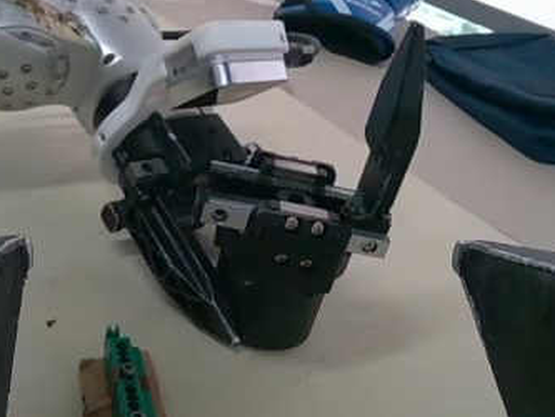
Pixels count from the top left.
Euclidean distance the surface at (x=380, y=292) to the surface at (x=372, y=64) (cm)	41.1
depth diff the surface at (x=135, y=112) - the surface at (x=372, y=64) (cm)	-41.5
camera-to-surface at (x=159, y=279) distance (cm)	28.2
